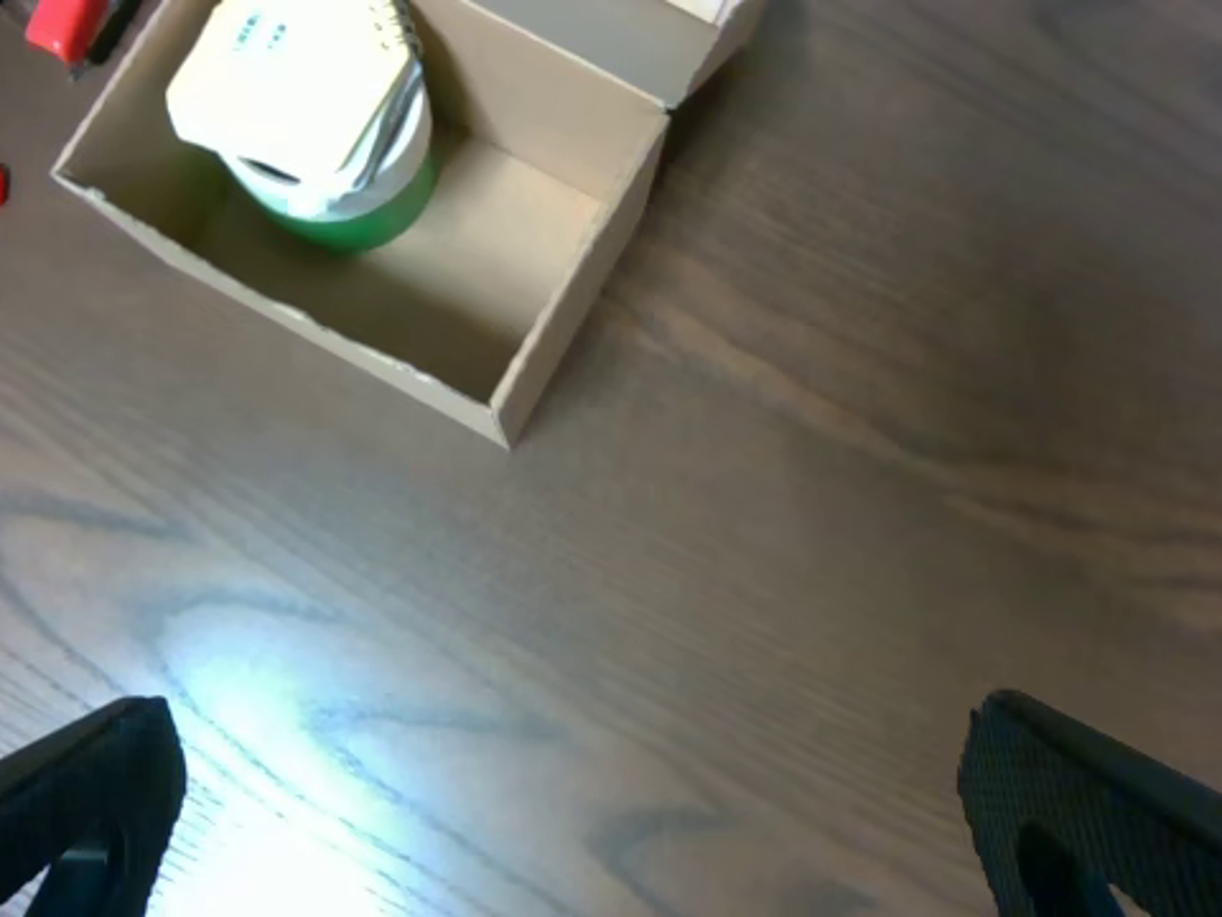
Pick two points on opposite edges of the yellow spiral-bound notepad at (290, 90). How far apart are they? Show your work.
Actual size ≈ 8.8 cm
Edges: (169, 90), (395, 90)
Apparent size = 395 − 169 = 226 px
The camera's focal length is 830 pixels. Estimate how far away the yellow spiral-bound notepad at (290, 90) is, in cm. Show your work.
Distance from the camera = focal length × actual size / apparent size = 830 × 8.8 / 226 = 32.3 cm
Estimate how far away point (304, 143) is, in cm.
30.8
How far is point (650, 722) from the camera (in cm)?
37.9
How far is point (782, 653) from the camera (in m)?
0.383
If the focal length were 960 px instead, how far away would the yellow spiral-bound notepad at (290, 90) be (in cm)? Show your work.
Distance from the camera = focal length × actual size / apparent size = 960 × 8.8 / 226 = 37.4 cm
